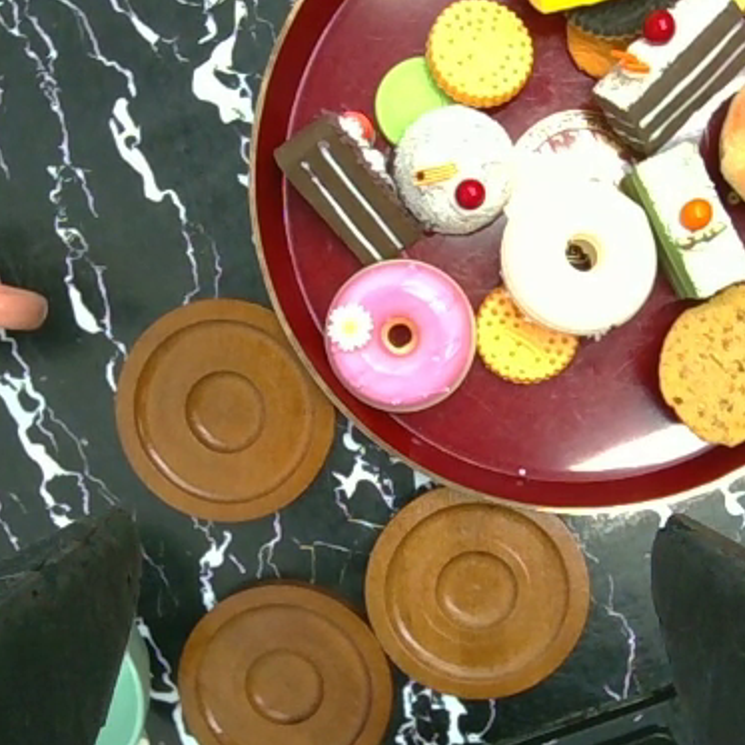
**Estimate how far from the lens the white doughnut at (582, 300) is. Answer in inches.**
roughly 14.7 in

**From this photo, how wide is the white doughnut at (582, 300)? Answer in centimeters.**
roughly 6.8 cm

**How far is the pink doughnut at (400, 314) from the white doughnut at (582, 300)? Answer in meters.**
roughly 0.080 m

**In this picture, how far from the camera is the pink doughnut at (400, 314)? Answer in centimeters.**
roughly 38.7 cm

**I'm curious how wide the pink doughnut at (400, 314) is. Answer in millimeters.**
roughly 65 mm

